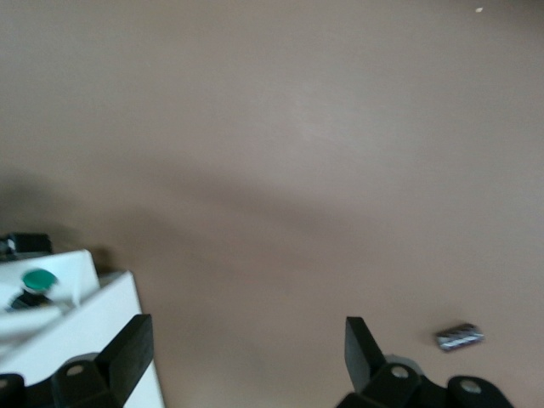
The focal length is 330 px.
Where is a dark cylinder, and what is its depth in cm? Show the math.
Position in the image: (459, 337)
Opposite edges: (437, 343), (479, 330)
Apparent size = sqrt((479 - 437)^2 + (343 - 330)^2) = 44 px
Actual size: about 6.8 cm
Distance = focal length * actual size / apparent size = 330 * 6.8 / 44 = 51.0 cm
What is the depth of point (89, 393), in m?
0.095
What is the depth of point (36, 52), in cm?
50.8
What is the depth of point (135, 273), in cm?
55.6
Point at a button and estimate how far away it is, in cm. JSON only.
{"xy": [36, 279], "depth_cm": 42.2}
